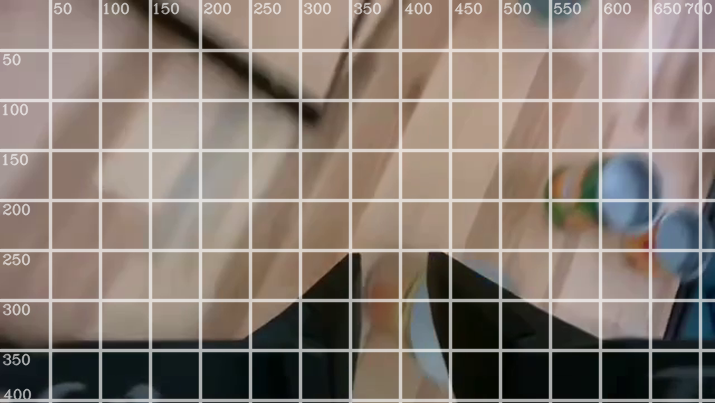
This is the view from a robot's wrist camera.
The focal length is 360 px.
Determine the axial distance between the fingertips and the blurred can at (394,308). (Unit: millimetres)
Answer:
143
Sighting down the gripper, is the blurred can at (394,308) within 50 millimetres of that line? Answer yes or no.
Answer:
No.
